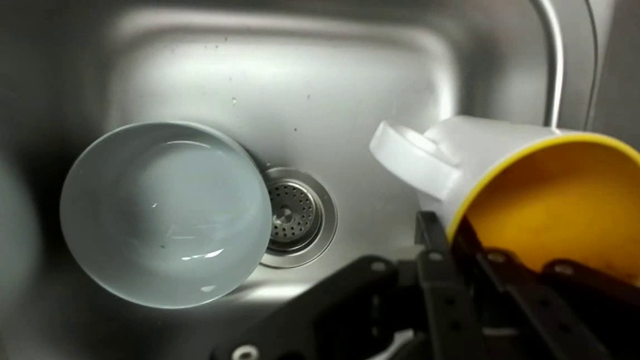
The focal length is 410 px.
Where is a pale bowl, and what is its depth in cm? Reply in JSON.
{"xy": [168, 217], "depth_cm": 43.4}
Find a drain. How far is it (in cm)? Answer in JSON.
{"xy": [292, 212], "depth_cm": 45.5}
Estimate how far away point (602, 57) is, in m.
0.33
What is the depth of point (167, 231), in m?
0.44
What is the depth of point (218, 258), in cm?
44.1
